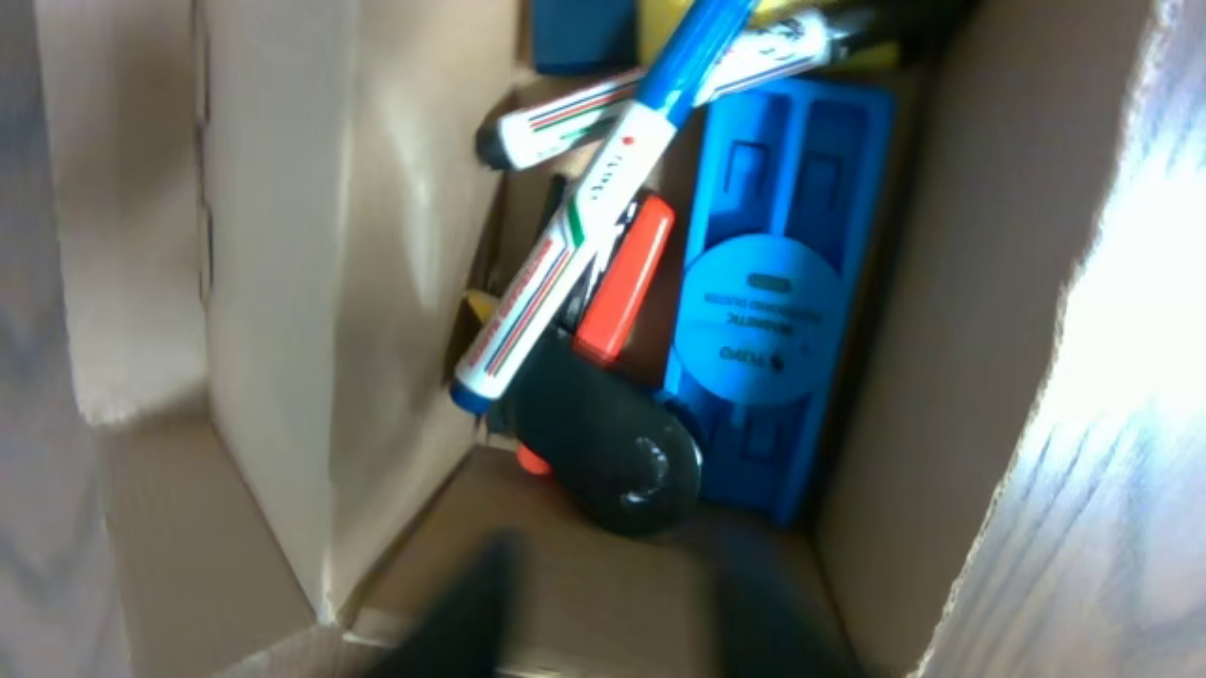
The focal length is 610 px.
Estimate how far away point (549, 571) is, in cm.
17.6
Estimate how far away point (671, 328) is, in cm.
19.5
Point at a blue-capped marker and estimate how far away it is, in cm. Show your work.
Position in the image: (654, 113)
Endpoints: (577, 182), (621, 211)
Apparent size = √((621 − 577)² + (211 − 182)²) = 53 px
Physical size ≈ 1.4 cm
Distance from the camera = focal length × physical size ÷ apparent size = 610 × 1.4 ÷ 53 = 16.1 cm
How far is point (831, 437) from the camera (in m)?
0.21
